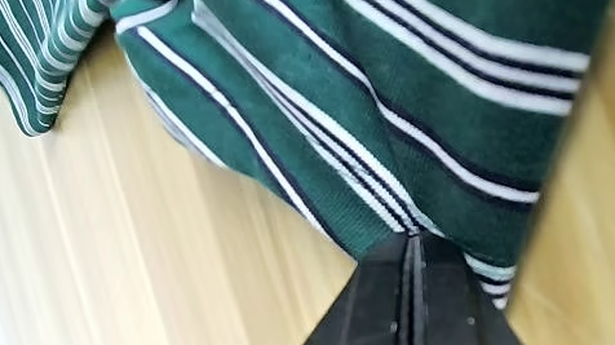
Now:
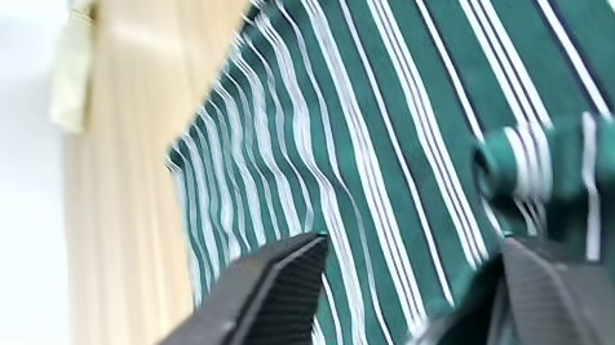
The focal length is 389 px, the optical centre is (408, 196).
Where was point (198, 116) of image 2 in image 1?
out of view
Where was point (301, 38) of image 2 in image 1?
out of view
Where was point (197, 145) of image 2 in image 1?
out of view
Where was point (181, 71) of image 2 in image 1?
out of view
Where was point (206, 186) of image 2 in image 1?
out of view
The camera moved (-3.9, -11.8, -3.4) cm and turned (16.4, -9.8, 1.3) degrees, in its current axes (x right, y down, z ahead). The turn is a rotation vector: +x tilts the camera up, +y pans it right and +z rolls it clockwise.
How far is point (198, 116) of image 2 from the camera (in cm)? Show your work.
In image 1: out of view, so can't triangulate
Depth ≈ 29.3 cm
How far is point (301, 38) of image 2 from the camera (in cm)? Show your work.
In image 1: out of view, so can't triangulate
Depth ≈ 20.5 cm
